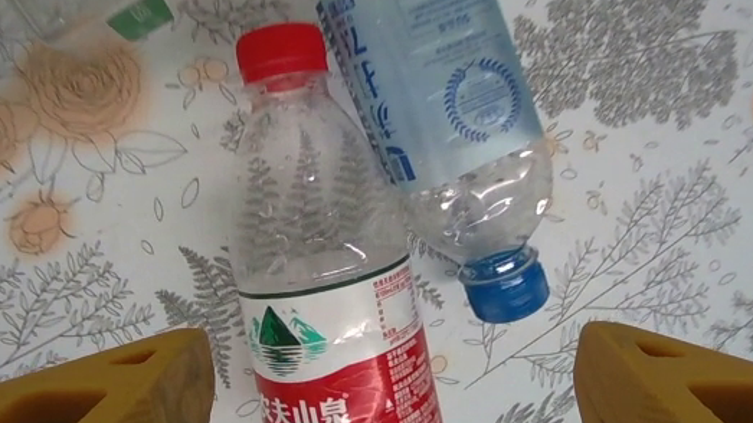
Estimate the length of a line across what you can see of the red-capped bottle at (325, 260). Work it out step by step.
Actual size ≈ 5.8 cm
Opposite edges: (235, 277), (406, 245)
Apparent size = √((406 − 235)² + (277 − 245)²) = 174 px
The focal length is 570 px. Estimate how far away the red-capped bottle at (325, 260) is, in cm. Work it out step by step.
Depth = focal length × actual size / apparent size = 570 × 5.8 / 174 = 19.0 cm
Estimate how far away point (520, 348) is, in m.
0.26
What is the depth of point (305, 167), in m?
0.19
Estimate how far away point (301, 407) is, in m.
0.18
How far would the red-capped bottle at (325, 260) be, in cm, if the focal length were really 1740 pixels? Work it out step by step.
Depth = focal length × actual size / apparent size = 1740 × 5.8 / 174 = 58.0 cm
